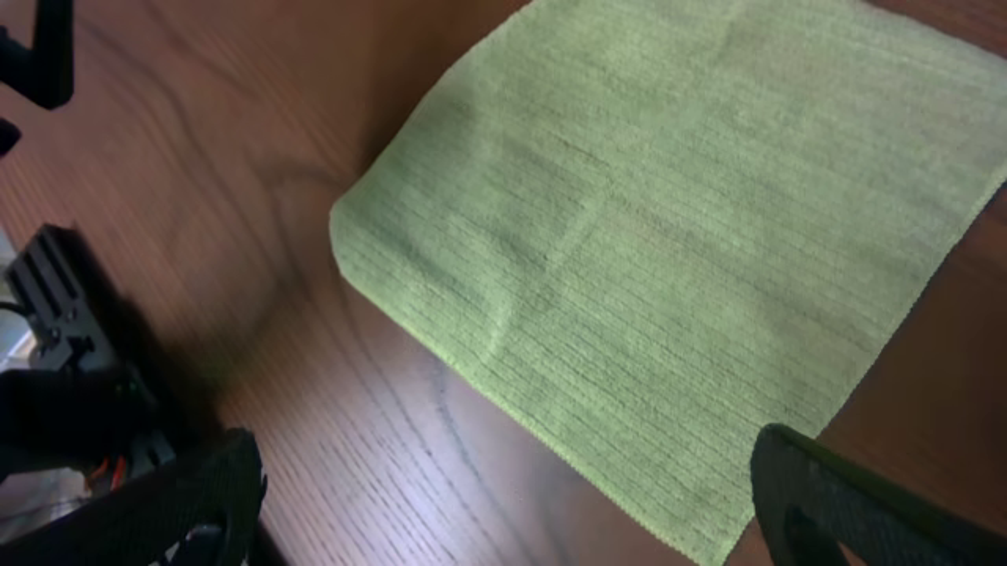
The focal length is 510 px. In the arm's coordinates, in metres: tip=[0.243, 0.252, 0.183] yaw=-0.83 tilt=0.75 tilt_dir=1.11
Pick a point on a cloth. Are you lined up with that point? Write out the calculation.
Cloth: at (691, 236)
Going straight down, the gripper lands at: (615, 435)
Error right in the picture ≈ 0.047 m
Error up in the picture ≈ 0.106 m
Picture right, in the arm's axes = (cos(yaw), sin(yaw)) = (cos(-0.83), sin(-0.83)) = (0.675, -0.738)
Picture up, in the arm's axes = (-sin(yaw), cos(yaw)) = (0.738, 0.675)
Move = error right × picture right + error up × picture up = 0.047 × (0.675, -0.738) + 0.106 × (0.738, 0.675) = (0.110, 0.037) m
Goal = tip + move = (0.243, 0.252) + (0.110, 0.037) = (0.353, 0.289) m
Distance to move = √(0.110² + 0.037²) = 0.116 m
Lined up (within 0.02 m)? 0.116 ≥ 0.02, so no
